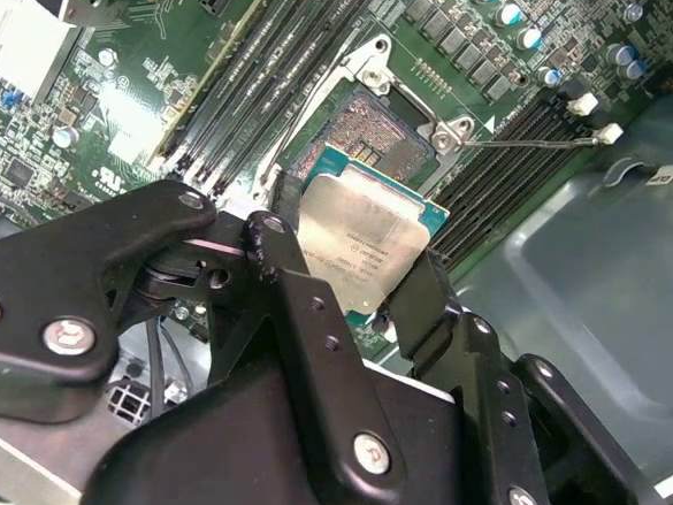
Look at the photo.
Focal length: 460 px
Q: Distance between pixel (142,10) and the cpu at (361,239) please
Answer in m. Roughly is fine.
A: It's about 0.15 m.
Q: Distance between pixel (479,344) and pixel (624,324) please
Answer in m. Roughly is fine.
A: It's about 0.09 m.
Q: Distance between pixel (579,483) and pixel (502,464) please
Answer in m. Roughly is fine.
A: It's about 0.04 m.
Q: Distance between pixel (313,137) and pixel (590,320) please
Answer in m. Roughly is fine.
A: It's about 0.15 m.
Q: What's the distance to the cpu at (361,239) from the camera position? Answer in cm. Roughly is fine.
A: I'd estimate 14 cm.
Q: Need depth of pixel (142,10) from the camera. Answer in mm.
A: Maybe 198 mm.
